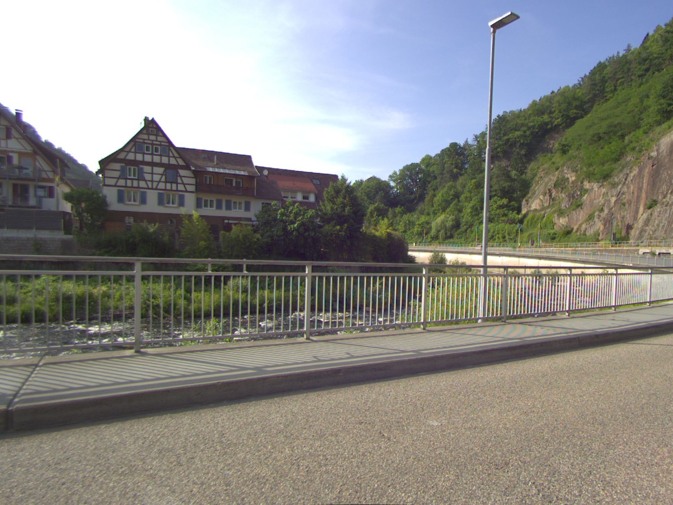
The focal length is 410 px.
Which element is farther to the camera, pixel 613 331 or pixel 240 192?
pixel 240 192

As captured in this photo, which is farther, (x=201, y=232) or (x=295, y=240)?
(x=295, y=240)

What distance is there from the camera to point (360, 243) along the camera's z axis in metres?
52.6

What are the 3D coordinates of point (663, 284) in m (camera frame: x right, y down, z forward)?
(11.46, 1.09, 13.77)

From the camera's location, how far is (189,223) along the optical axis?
138 ft

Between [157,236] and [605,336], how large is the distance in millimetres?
41027

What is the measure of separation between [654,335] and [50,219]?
152 ft

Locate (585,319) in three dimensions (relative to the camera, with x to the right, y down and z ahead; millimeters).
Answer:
(5682, 1469, 9088)

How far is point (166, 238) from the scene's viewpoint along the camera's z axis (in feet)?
137

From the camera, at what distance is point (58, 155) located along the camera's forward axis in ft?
162

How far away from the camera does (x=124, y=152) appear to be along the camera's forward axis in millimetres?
45519

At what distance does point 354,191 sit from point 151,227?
79.0ft

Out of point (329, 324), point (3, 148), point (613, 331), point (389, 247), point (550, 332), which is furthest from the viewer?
point (389, 247)

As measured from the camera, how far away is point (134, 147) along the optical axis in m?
45.9

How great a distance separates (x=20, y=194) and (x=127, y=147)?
13.2m

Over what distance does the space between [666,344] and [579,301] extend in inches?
119

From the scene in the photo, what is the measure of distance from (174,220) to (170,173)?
5040mm

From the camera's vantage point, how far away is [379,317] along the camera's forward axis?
7.32 m

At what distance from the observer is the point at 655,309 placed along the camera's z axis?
36.2 feet

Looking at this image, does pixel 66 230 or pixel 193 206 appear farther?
pixel 193 206

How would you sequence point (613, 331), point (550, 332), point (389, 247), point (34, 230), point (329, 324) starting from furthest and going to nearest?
point (389, 247) → point (34, 230) → point (613, 331) → point (550, 332) → point (329, 324)

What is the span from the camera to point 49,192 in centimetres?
4588

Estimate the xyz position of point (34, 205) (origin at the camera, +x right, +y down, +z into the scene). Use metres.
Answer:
(-27.52, -4.13, 39.96)
